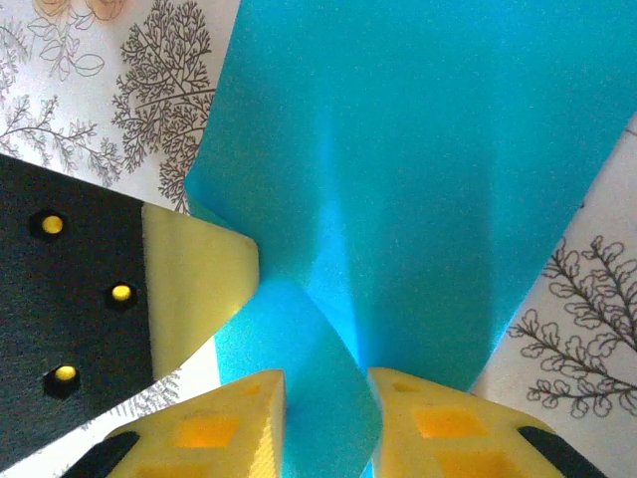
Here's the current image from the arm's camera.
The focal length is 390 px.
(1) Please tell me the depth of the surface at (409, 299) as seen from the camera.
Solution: Somewhere near 88 mm.
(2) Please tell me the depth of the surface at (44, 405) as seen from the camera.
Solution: Somewhere near 67 mm.
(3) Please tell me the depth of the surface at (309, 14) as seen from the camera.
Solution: Somewhere near 97 mm.
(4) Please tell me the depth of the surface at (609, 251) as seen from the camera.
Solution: Somewhere near 69 mm.
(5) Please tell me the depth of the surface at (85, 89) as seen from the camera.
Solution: Somewhere near 153 mm.
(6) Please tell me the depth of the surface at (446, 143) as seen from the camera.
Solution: Somewhere near 82 mm.
